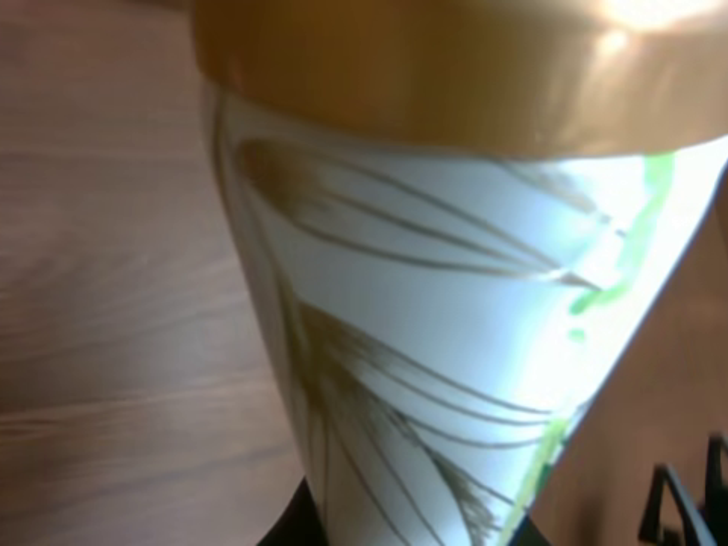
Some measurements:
The real-world distance between pixel [93, 498] and pixel [76, 237] is approximately 22 centimetres.
The actual distance between pixel [117, 97] and pixel [546, 499] is close to 66 centimetres.
The actual distance between pixel [203, 384] and pixel [82, 332] is close to 11 centimetres.
